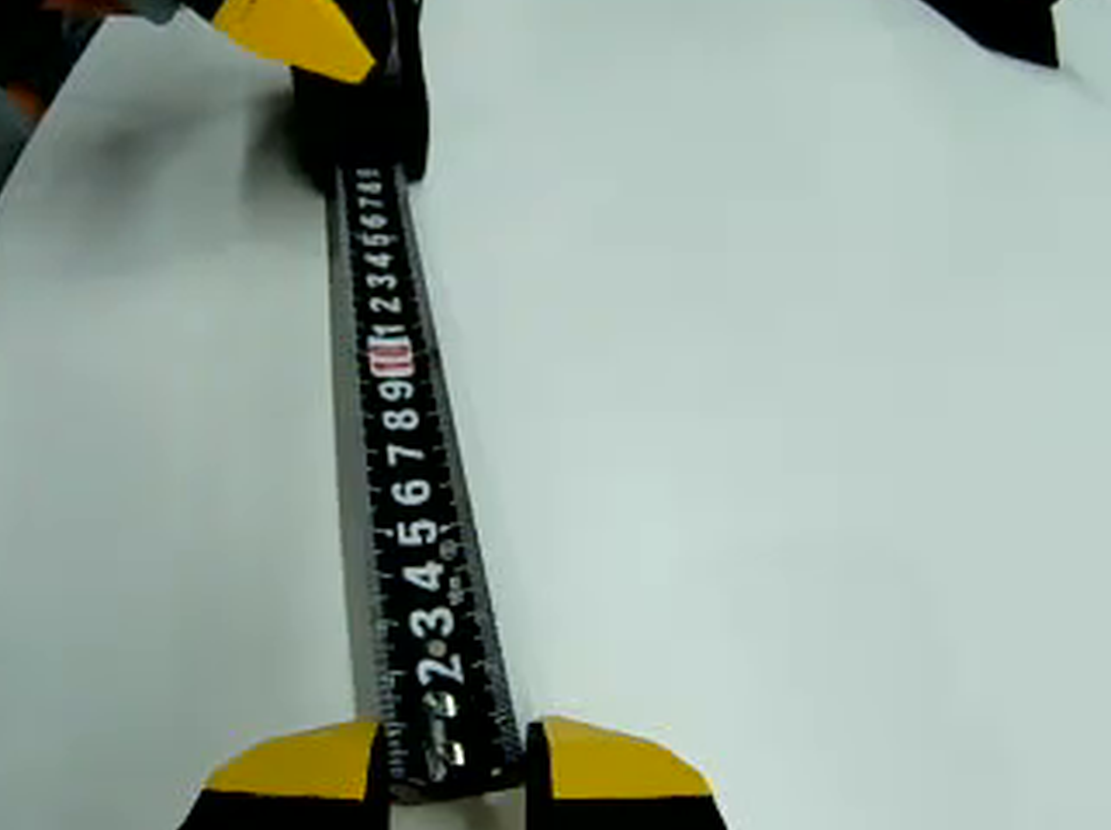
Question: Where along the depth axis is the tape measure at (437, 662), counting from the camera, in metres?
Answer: 0.128 m.

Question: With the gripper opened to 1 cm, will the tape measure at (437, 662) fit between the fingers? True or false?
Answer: False.

